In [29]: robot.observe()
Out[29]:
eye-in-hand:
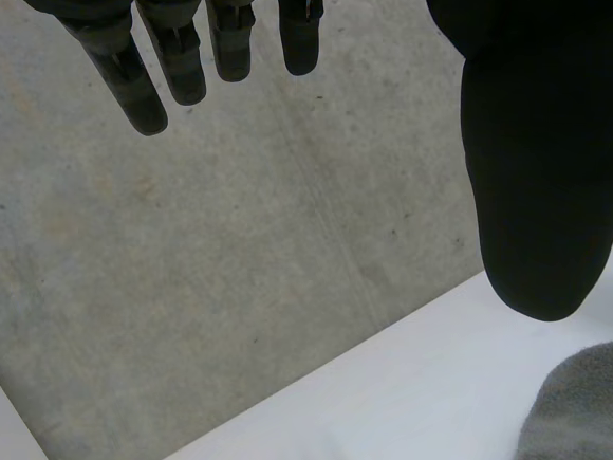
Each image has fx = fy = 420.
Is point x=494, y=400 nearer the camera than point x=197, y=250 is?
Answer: Yes
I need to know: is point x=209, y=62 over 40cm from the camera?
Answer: Yes
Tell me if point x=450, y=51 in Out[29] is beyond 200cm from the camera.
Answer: No
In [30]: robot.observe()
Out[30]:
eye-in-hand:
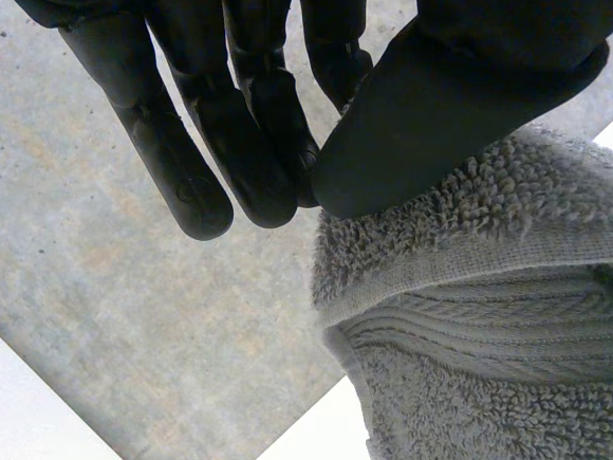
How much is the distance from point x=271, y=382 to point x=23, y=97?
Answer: Roughly 57.9cm
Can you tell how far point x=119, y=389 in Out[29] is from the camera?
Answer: Roughly 66.9cm
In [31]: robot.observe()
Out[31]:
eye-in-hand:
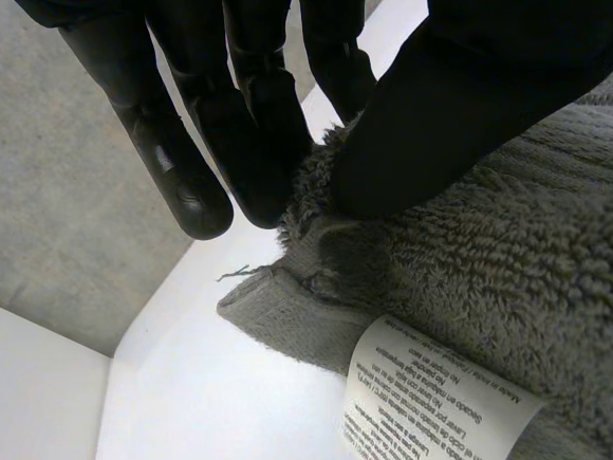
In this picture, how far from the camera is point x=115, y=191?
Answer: Roughly 53.1cm
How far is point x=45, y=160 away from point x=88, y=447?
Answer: Roughly 32.4cm
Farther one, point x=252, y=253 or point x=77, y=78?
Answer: Point x=77, y=78
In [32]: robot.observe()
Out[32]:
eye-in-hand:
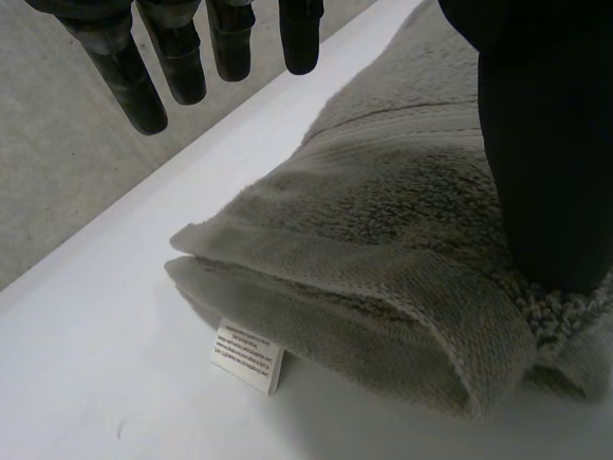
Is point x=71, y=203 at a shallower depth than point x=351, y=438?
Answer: No
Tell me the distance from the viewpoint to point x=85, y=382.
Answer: Roughly 35.0cm
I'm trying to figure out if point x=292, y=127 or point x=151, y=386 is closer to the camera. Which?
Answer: Point x=151, y=386
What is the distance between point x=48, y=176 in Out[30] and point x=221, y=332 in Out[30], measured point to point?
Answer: Roughly 35.5cm
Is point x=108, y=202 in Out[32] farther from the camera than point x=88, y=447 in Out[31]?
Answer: Yes
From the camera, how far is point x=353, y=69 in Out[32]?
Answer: Roughly 59.0cm
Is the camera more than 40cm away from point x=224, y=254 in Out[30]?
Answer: Yes
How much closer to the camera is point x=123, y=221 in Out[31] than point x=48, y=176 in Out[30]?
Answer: 8.6cm
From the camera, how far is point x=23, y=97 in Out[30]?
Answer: Roughly 62.4cm
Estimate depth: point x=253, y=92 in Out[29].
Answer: Roughly 69.4cm
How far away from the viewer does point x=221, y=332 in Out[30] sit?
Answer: Roughly 66.8cm
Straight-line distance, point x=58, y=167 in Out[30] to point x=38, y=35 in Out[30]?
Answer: Roughly 19.9cm
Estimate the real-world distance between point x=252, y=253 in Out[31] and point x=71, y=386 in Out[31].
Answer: Roughly 27.3cm
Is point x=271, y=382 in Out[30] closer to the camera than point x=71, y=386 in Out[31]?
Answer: No
